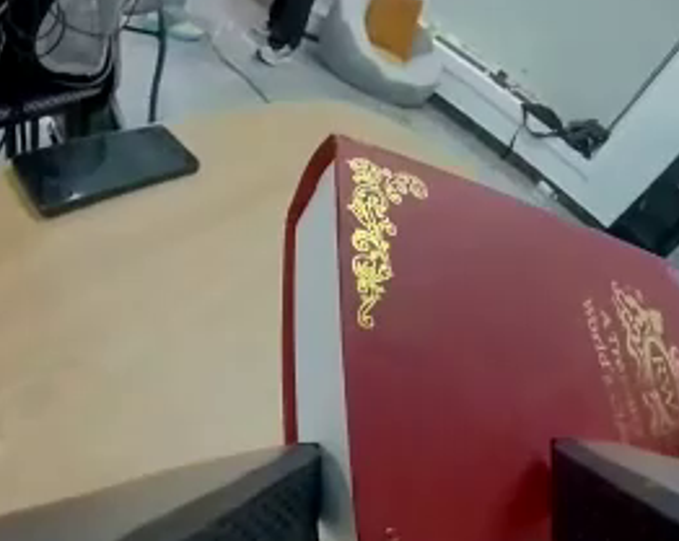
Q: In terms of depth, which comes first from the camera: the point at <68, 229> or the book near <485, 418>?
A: The book near <485, 418> is nearer the lens.
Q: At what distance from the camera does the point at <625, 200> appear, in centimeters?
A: It's 230.1 centimeters away.
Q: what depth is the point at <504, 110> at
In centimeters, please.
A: Somewhere near 255.7 centimeters.
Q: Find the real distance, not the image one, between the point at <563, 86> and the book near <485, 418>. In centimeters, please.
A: It's about 311.2 centimeters.
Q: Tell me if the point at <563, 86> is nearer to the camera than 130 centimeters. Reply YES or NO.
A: NO.
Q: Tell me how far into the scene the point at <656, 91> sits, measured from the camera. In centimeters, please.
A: Around 192.3 centimeters.
